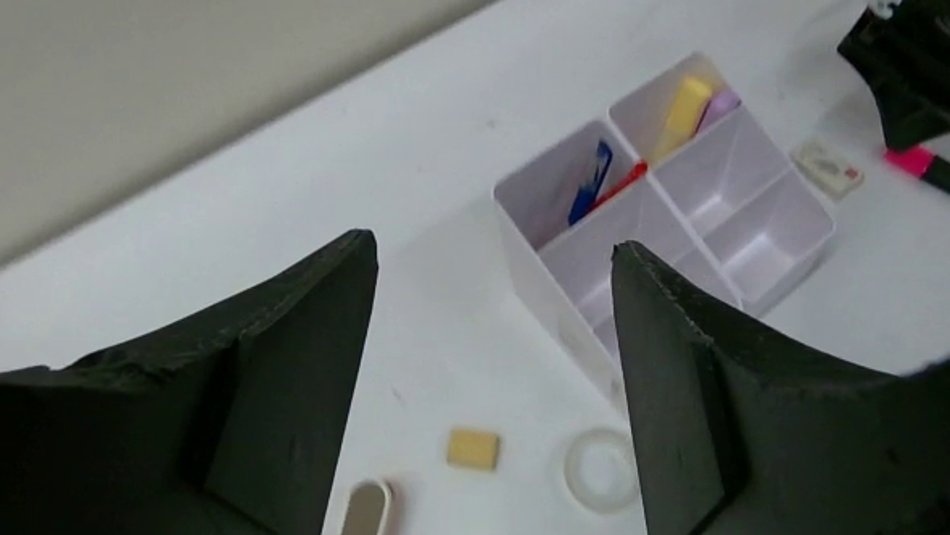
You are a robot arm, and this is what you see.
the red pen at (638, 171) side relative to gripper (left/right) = right
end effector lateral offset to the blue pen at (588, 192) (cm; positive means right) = +5.3
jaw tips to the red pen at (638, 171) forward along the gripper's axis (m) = 0.185
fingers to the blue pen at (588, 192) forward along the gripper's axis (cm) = 18.2
